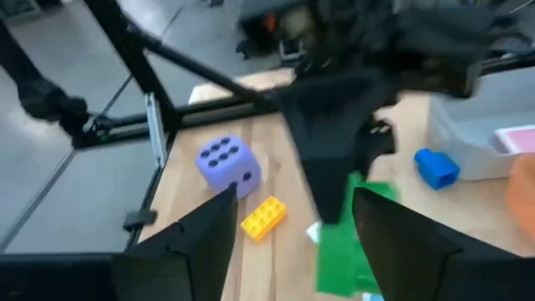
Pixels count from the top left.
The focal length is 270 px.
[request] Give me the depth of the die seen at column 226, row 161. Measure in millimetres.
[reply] roughly 409 millimetres
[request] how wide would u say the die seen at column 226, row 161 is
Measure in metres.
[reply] roughly 0.080 metres
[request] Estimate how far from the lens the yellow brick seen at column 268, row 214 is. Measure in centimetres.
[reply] roughly 39.6 centimetres
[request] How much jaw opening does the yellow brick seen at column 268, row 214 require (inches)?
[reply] roughly 1.5 inches
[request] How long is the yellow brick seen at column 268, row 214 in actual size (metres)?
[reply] roughly 0.065 metres
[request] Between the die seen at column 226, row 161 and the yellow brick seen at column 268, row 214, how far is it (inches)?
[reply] roughly 4.0 inches
